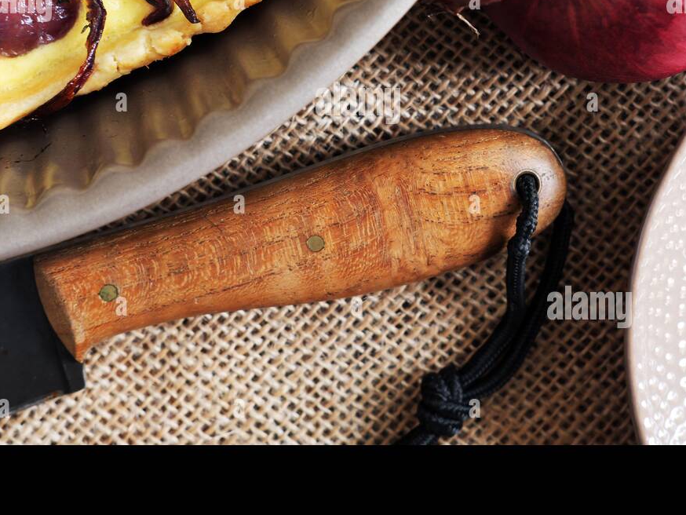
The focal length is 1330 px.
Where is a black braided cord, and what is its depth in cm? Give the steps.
Pixel: (505, 337)
Endpoints: (433, 443), (564, 205)
Apparent size = √((564 - 433)² + (443 - 205)²) = 272 px
True size ≈ 7.0 cm
Depth = focal length × true size / apparent size = 1330 × 7.0 / 272 = 34.2 cm
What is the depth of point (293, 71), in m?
0.285
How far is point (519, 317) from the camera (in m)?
0.342
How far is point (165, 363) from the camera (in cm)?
34.6
